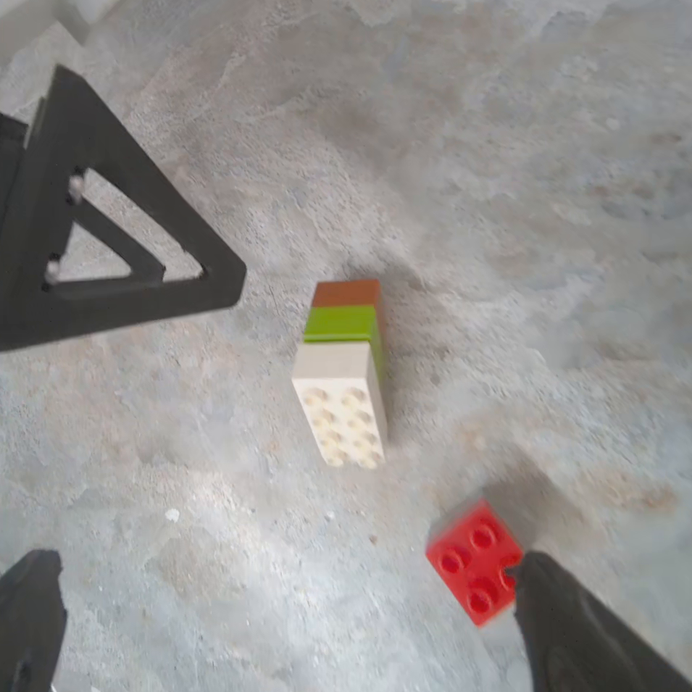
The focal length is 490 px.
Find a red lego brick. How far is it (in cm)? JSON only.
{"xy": [471, 553], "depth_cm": 19.9}
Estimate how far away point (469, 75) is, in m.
0.27
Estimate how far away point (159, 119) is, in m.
0.34
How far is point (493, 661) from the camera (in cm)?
22.3
